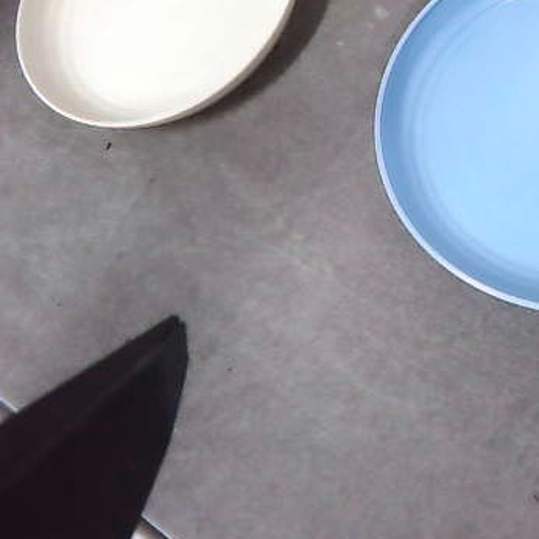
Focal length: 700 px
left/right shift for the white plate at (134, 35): 15.7 centimeters left
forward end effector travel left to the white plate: 36.0 centimeters
